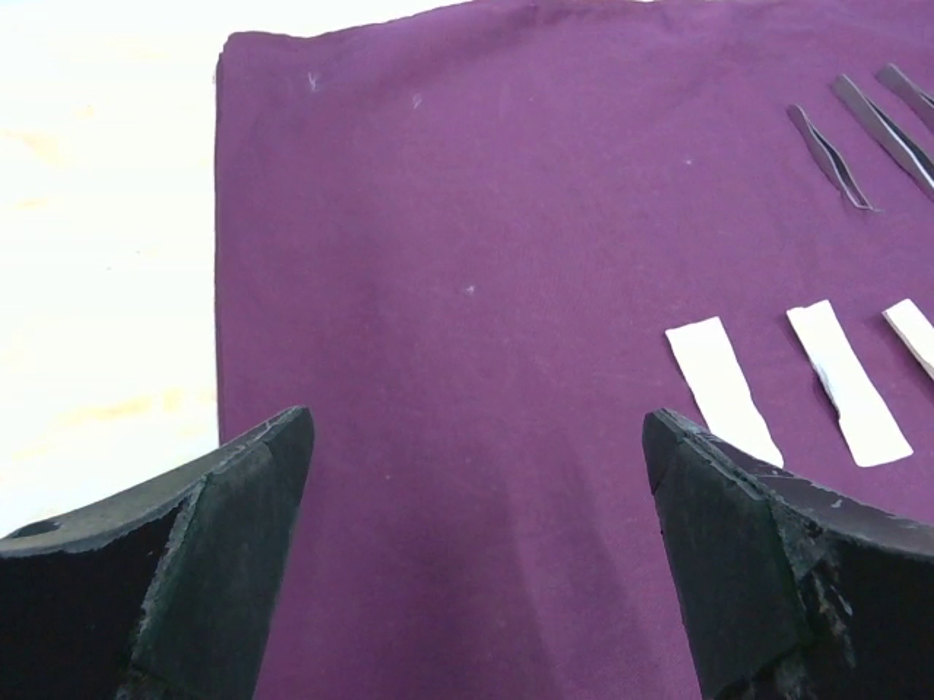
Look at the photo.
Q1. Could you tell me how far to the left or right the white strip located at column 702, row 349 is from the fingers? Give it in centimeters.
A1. Right by 9.5 cm.

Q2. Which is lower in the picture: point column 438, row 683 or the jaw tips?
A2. Point column 438, row 683.

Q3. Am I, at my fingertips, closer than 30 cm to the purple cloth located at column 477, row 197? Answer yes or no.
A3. Yes.

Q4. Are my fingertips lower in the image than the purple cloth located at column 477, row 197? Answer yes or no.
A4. Yes.

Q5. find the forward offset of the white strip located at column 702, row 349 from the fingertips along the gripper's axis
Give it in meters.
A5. Roughly 0.075 m.

